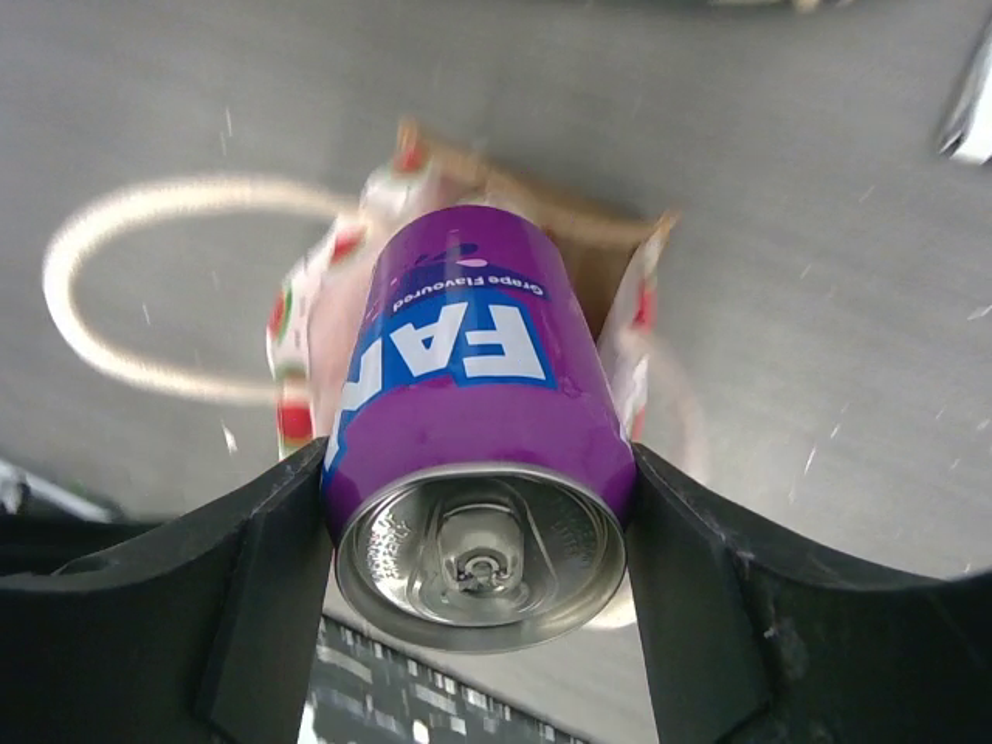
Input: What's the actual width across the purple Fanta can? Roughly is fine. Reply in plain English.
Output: Just about 57 millimeters.
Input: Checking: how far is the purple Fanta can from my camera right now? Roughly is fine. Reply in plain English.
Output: That's 100 millimeters.
